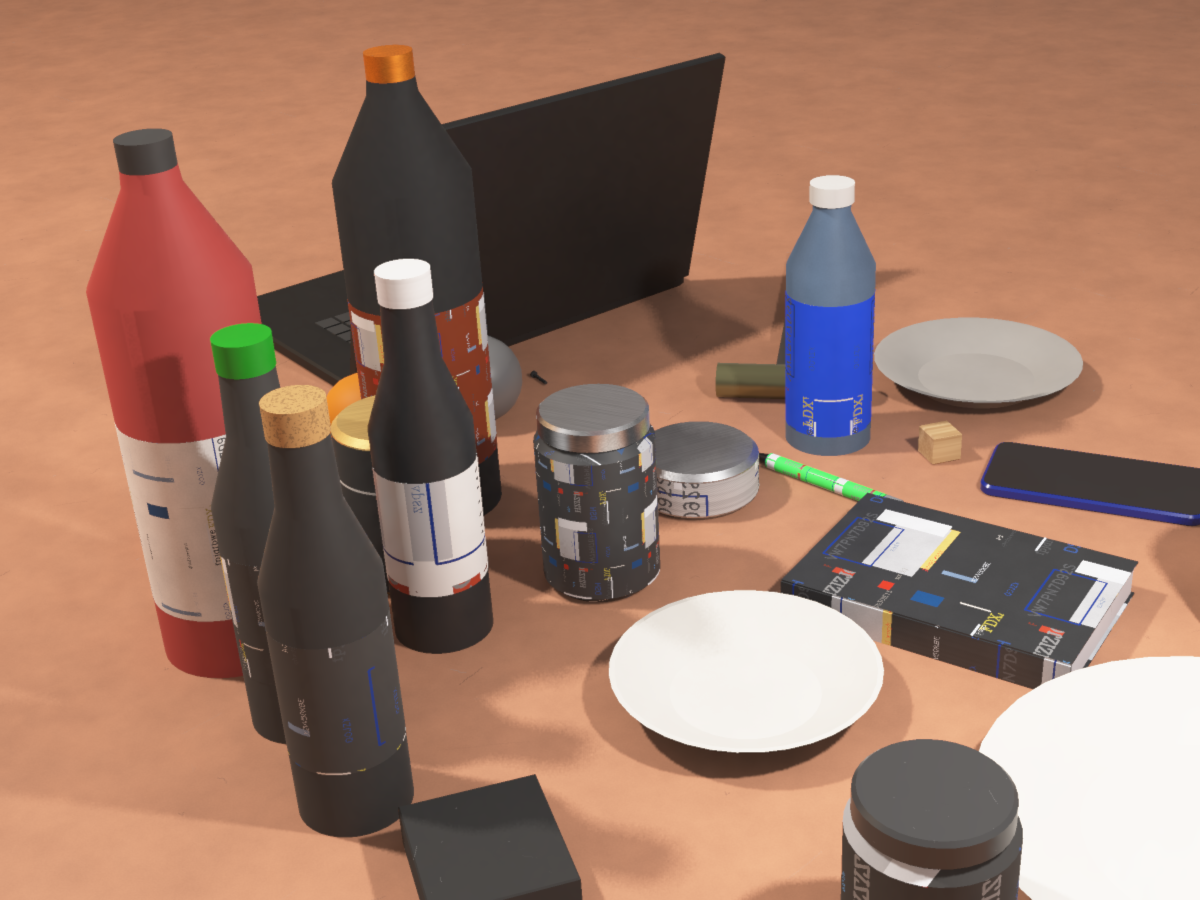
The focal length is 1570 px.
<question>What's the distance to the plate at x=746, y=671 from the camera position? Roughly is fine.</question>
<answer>Around 89 centimetres.</answer>
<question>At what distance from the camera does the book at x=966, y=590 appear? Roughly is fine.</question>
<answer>Around 92 centimetres.</answer>
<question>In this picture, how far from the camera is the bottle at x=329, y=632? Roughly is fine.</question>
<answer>Around 73 centimetres.</answer>
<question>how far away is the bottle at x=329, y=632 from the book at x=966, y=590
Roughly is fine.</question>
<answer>Around 39 centimetres.</answer>
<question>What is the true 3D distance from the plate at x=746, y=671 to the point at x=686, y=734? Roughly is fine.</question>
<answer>Around 8 centimetres.</answer>
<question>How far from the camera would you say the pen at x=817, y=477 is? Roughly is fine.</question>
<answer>Around 107 centimetres.</answer>
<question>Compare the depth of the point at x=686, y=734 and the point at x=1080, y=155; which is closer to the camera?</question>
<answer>The point at x=686, y=734.</answer>
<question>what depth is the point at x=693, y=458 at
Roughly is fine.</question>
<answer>Around 105 centimetres.</answer>
